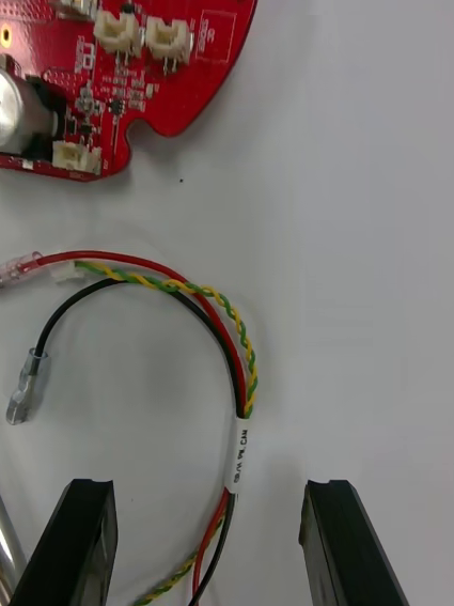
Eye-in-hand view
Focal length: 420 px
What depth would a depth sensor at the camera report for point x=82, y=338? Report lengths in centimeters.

Approximately 11.6 cm.

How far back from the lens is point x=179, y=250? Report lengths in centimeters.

Approximately 11.1 cm.

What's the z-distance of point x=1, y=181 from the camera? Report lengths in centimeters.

Approximately 10.3 cm.

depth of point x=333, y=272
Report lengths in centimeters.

Approximately 11.5 cm.

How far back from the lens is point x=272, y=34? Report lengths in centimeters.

Approximately 9.9 cm.

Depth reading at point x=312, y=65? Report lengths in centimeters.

Approximately 10.1 cm.

